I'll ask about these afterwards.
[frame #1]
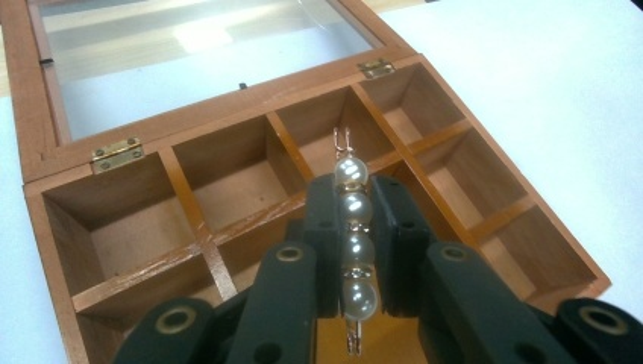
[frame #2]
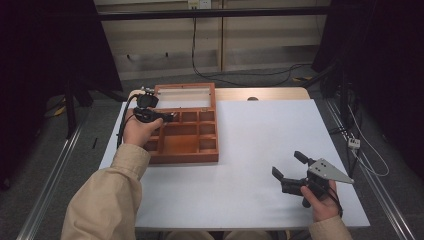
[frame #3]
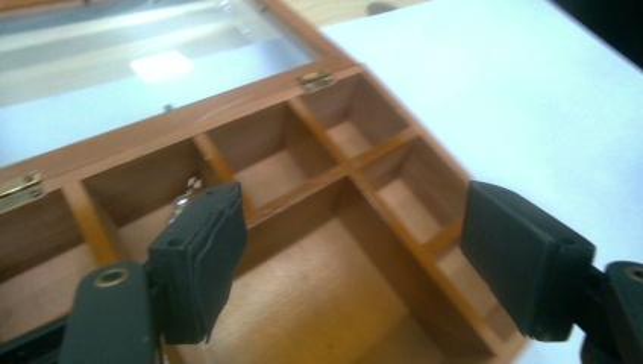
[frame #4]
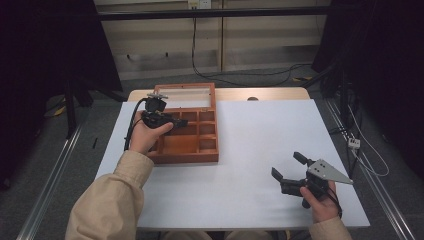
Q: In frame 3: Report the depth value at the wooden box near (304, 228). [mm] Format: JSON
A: {"value_mm": 209}
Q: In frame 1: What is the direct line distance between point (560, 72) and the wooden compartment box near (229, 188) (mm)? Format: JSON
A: {"value_mm": 364}
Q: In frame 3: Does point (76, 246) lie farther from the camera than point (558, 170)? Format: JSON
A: {"value": false}
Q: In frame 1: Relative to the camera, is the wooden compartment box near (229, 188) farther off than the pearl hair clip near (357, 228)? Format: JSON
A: {"value": true}
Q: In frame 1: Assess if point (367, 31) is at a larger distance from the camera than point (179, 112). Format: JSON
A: {"value": true}
